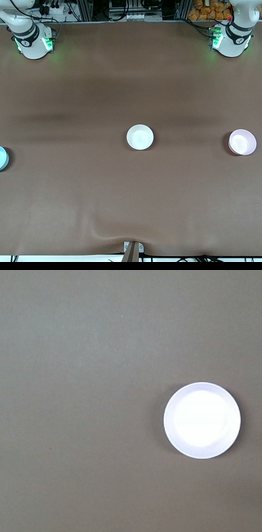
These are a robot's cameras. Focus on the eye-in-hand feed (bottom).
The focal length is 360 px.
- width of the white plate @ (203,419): 13 cm
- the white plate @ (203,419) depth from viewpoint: 59 cm
